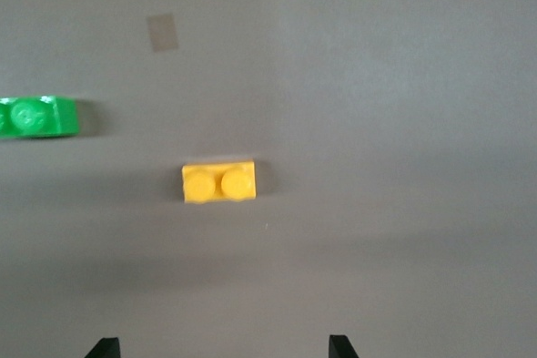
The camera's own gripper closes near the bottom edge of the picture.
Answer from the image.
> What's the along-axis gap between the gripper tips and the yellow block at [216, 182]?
about 0.148 m
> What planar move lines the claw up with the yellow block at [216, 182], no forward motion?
0.018 m left and 0.073 m up
